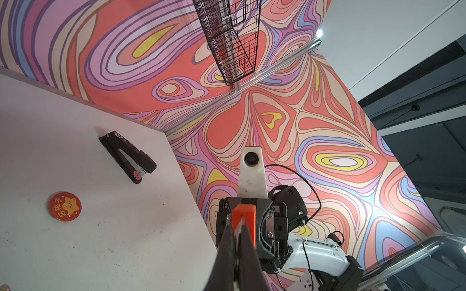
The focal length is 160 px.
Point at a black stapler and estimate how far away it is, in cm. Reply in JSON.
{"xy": [135, 162], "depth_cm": 49.2}
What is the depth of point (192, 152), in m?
0.89
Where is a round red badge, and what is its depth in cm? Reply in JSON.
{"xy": [65, 203], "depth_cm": 28.4}
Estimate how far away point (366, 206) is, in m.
0.77
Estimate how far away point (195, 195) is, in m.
0.86
